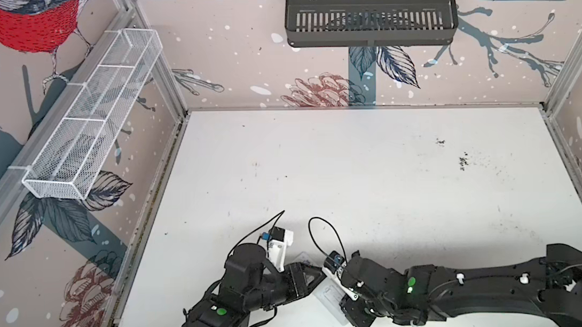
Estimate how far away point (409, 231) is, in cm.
97.3
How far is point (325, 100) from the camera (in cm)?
128.1
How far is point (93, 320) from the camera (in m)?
0.865
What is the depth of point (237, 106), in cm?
130.5
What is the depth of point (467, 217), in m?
0.991
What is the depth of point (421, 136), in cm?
117.3
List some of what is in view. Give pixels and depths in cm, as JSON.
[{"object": "white wire mesh basket", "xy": [69, 159], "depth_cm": 72.9}]
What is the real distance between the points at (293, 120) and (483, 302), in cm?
84.6
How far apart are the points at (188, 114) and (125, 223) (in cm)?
40.6
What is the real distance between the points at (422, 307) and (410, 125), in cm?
70.2
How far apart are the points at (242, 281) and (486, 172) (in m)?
0.732
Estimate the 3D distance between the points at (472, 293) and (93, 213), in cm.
82.4
